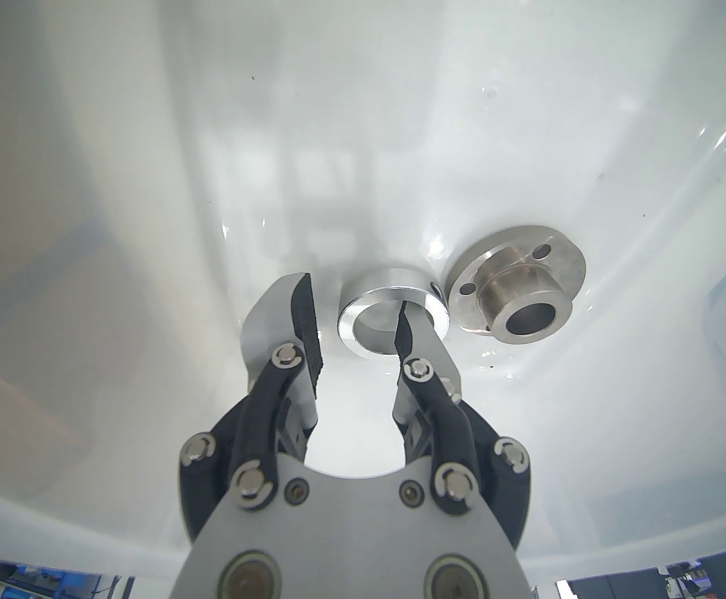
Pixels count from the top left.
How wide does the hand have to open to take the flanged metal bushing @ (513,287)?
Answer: Something like 4.5 cm.
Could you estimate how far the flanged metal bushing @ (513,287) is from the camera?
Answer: The camera is 9.7 cm from the flanged metal bushing @ (513,287).
